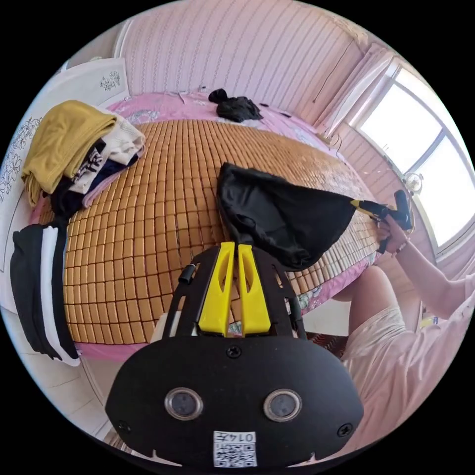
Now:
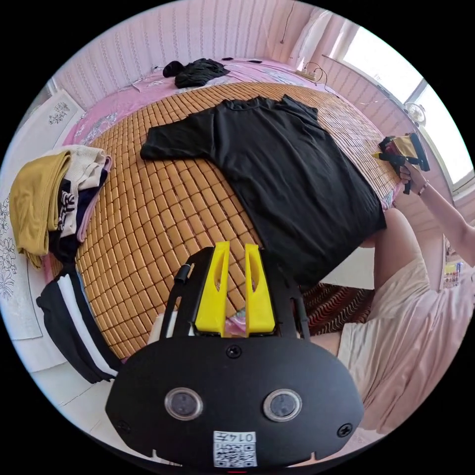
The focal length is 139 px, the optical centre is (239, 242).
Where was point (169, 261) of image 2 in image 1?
[170, 259]
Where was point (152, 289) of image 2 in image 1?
[141, 280]
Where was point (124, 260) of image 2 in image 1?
[123, 242]
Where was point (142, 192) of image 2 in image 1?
[164, 190]
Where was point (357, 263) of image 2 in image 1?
[331, 317]
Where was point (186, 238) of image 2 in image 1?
[194, 243]
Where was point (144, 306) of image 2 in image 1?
[125, 294]
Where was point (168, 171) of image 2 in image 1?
[194, 183]
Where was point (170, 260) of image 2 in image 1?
[172, 258]
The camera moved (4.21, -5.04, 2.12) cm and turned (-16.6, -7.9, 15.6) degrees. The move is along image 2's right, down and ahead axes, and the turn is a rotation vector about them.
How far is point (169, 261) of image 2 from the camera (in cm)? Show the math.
In image 1: (170, 259)
Lens distortion: too large to triangulate
Estimated depth ≈ 25.3 cm
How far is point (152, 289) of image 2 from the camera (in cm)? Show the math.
In image 1: (141, 280)
Lens distortion: too large to triangulate
Estimated depth ≈ 24.2 cm
